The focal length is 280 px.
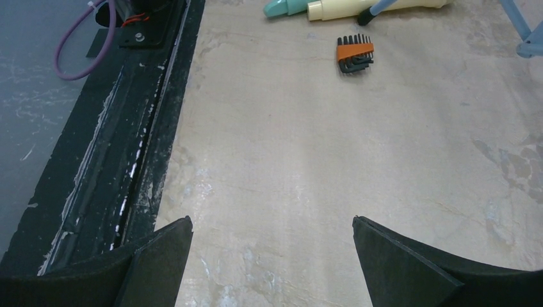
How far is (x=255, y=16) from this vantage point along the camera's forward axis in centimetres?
45.8

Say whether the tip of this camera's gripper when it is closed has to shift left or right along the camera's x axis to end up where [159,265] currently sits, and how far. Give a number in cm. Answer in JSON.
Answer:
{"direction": "left", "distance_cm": 4.1}

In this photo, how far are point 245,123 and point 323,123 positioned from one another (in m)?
0.10

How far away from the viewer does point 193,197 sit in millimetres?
314

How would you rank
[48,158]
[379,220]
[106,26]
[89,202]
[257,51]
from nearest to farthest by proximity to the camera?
1. [379,220]
2. [89,202]
3. [48,158]
4. [257,51]
5. [106,26]

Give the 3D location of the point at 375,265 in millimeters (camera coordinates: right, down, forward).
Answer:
(41, 45, 114)

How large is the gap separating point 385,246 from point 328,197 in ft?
0.66

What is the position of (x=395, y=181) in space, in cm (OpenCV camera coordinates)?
(13.2, 2.8, 30.7)

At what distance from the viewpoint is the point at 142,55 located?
1.388 ft

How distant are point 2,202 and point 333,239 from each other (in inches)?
14.81

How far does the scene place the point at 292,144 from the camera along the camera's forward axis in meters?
0.34

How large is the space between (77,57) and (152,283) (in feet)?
1.52

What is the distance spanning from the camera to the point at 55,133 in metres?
0.36

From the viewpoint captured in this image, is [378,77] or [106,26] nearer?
[378,77]

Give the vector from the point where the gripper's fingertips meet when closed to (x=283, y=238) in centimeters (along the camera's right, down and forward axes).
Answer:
(1.0, 4.8, 14.0)

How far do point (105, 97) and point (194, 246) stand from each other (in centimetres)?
25.1

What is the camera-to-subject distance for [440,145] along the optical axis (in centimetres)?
32.5

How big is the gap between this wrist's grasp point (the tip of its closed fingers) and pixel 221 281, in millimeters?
160

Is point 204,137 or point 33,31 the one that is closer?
point 204,137

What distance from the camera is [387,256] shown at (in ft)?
0.34

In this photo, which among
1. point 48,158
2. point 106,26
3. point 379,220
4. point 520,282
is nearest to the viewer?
point 520,282

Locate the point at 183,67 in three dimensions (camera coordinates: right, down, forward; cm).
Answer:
(-13.9, -13.4, 41.4)

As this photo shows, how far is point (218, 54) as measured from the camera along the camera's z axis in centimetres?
42.0

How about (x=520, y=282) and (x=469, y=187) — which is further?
(x=469, y=187)

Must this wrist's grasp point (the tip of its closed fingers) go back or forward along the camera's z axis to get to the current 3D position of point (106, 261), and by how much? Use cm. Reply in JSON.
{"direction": "back", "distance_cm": 6.4}

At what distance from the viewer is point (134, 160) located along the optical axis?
1.108ft

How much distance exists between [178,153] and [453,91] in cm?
36.3
